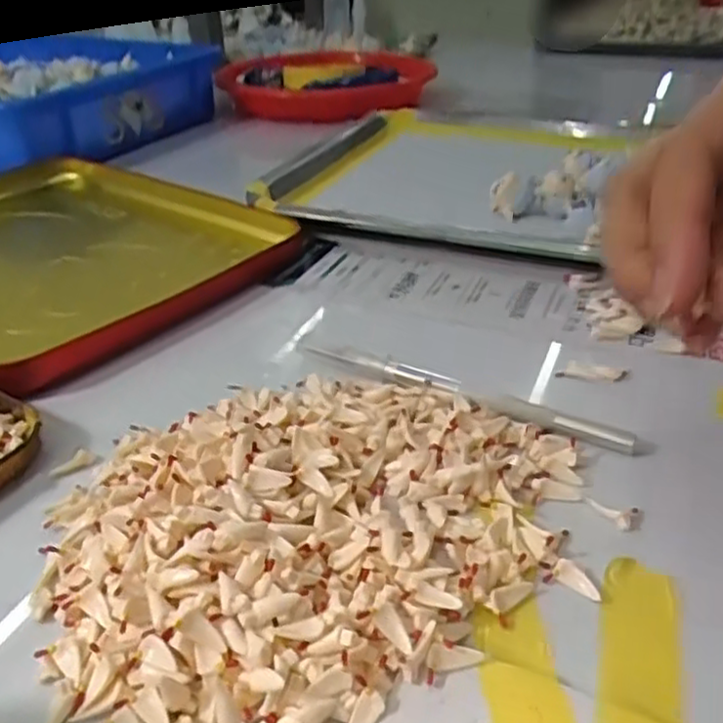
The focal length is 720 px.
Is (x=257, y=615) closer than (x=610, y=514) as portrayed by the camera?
Yes

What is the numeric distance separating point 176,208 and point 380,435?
0.928 ft

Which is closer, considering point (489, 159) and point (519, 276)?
point (519, 276)

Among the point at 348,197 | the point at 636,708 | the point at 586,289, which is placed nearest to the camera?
the point at 636,708

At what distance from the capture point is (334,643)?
0.18 m

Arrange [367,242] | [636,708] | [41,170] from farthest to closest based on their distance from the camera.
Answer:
[41,170] > [367,242] > [636,708]

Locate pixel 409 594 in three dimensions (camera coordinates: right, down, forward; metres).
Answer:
(0.013, 0.065, 0.199)

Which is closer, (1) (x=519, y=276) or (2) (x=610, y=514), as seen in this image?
(2) (x=610, y=514)

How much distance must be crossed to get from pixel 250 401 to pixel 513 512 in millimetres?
118

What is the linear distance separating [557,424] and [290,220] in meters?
0.22

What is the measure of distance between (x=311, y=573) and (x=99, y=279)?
0.26m

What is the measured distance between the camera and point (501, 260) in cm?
39.3

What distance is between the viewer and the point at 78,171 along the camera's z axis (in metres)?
0.53

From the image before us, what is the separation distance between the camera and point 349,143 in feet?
2.18

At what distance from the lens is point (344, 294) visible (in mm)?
375

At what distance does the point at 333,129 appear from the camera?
2.208 feet

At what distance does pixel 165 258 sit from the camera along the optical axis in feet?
1.36

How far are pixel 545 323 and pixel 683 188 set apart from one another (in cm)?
16.3

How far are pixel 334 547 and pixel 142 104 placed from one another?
0.49 m

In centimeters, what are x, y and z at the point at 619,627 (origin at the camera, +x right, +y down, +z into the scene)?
(7.1, 7.4, 19.8)

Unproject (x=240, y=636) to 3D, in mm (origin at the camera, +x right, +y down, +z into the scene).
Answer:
(-31, 72, 187)

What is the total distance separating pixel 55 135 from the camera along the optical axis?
52.8 centimetres

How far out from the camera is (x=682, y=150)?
0.18 metres
